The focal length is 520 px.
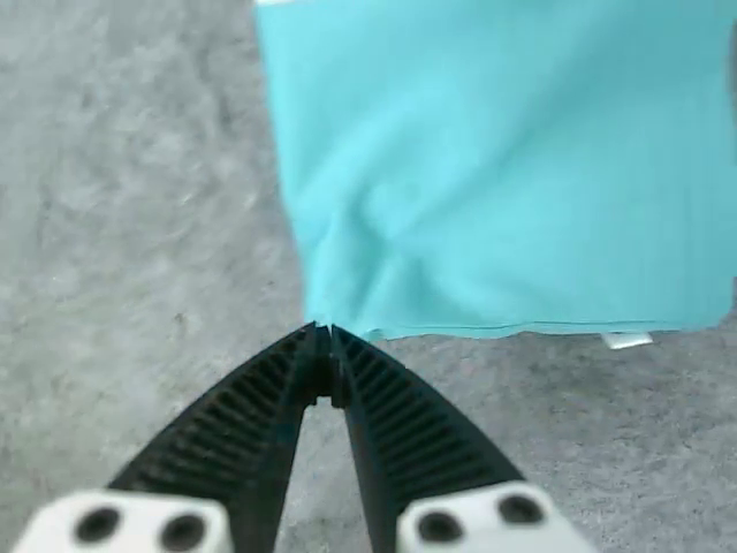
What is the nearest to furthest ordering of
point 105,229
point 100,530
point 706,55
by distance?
point 100,530 < point 706,55 < point 105,229

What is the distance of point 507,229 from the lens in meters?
0.21

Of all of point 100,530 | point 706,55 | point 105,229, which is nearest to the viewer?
point 100,530

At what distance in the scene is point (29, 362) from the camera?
0.26 metres

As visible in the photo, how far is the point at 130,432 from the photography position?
26.8 cm

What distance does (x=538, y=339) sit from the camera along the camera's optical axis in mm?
247

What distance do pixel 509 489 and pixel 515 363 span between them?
7.02 inches

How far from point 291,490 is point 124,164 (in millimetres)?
179

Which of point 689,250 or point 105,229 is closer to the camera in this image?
point 689,250

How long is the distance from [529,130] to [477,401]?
13.0 cm

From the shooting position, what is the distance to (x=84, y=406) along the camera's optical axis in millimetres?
265

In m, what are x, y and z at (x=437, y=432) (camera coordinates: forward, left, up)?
(0.095, -0.014, -0.030)

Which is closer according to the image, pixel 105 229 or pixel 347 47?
pixel 347 47

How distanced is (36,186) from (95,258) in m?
0.04

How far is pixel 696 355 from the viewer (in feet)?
0.81

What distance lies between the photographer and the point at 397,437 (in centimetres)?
9.5

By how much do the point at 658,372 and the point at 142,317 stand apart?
24.7 cm

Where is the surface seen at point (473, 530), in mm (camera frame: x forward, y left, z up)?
(73, -16, -36)

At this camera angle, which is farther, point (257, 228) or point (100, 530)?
point (257, 228)

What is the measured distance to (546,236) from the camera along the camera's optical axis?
20.8 cm

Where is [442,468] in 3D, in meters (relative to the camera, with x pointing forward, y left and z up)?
(0.087, -0.013, -0.033)

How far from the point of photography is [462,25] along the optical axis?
7.82 inches

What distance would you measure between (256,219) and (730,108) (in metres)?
0.20
